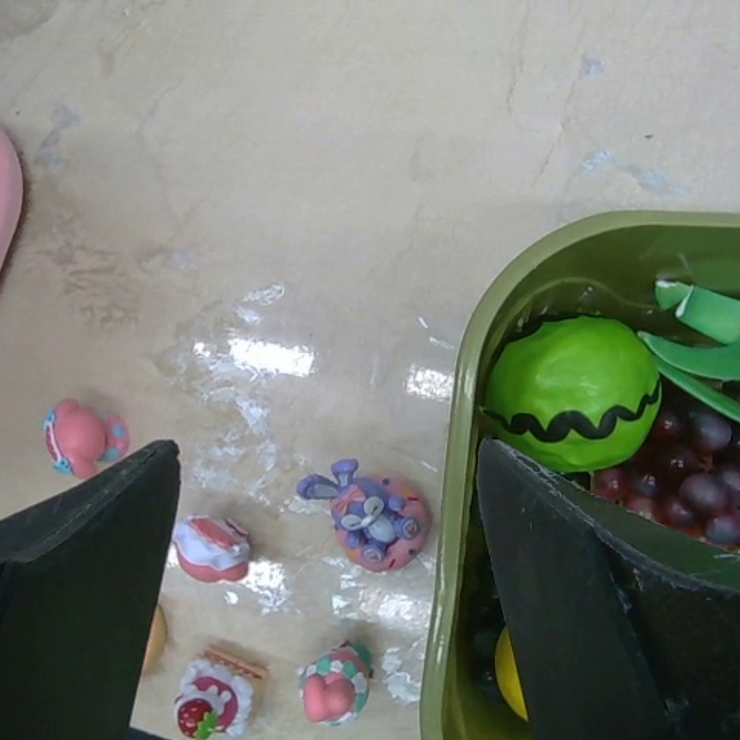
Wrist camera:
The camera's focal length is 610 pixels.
Q: Assuming the purple-and-pink bunny toy stays put, should the green fruit at (574, 389) be carried down or up in the picture to reach it?
a: up
b: down
A: b
Q: In this photo, is the gripper on the left or the right side of the yellow fruit at (501, 663)?
a: left
b: right
A: a
Q: With the purple-and-pink bunny toy as reference, select right or left: where is the yellow fruit at (501, 663) in the image?
a: left
b: right
A: b
Q: If the green fruit at (574, 389) stays put, which way does the purple-and-pink bunny toy go to reach it, right or left?
a: right
b: left
A: a
